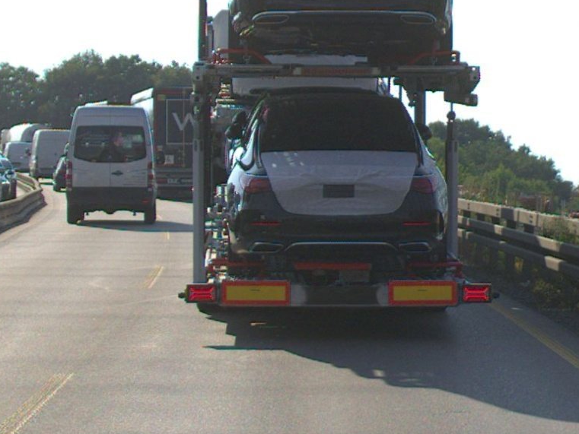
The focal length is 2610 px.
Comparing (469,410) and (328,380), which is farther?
(328,380)

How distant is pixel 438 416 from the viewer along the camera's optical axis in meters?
15.4

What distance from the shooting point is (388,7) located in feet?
68.7

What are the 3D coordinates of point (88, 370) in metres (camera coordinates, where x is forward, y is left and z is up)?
(18.33, 1.40, -1.07)

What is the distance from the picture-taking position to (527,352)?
20.6 m

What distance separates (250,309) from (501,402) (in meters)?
5.10

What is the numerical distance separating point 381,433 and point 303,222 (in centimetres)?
641

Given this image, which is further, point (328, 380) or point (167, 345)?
point (167, 345)

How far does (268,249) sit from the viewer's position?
69.1 feet

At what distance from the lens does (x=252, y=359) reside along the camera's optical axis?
64.0ft

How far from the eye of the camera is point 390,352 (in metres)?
20.4

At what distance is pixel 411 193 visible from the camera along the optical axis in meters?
20.9

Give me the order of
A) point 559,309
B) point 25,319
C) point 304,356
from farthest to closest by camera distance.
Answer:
point 559,309 > point 25,319 > point 304,356

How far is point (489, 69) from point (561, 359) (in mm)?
2864

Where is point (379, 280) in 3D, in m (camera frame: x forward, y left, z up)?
(22.89, -0.79, -0.55)

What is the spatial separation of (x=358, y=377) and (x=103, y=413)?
3135 mm

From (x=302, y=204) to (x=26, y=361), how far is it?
114 inches

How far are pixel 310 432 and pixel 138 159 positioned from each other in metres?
43.1

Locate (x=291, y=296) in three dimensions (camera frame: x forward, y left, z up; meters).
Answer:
(21.13, -0.01, -0.63)

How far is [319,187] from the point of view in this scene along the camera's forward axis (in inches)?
823

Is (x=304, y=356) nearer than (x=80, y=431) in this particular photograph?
No

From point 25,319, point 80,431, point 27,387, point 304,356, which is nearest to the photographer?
point 80,431

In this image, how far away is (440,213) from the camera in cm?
2101
